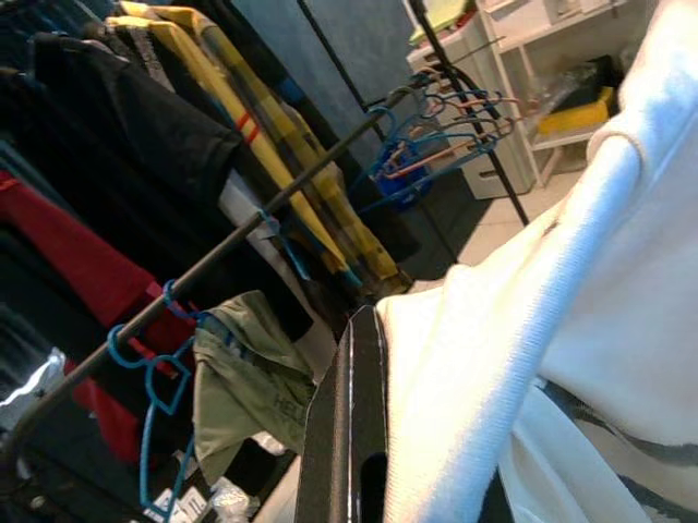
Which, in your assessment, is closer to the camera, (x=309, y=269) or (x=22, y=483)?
(x=22, y=483)

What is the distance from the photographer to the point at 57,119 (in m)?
0.67

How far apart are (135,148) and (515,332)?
0.71 m

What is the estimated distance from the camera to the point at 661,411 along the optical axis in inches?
4.01

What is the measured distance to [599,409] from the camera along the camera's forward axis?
10.4cm

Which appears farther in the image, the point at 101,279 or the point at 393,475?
the point at 101,279

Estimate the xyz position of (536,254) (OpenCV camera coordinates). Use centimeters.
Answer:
(2.9, -0.1, 7.0)

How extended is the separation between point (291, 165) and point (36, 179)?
0.39 metres

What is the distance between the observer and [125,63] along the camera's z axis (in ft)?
2.16

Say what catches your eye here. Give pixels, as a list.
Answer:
- white cloth (566,328)

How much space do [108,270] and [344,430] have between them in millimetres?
636

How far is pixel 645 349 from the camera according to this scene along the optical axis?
0.10 meters

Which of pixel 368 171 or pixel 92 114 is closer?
pixel 92 114

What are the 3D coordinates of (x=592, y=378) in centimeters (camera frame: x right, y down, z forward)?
(5.5, 2.7, 10.1)

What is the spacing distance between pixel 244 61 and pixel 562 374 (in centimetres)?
75.7

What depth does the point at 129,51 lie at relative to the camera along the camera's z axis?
2.298ft

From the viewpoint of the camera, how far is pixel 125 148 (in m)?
0.67

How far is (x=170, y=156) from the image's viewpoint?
0.66 m
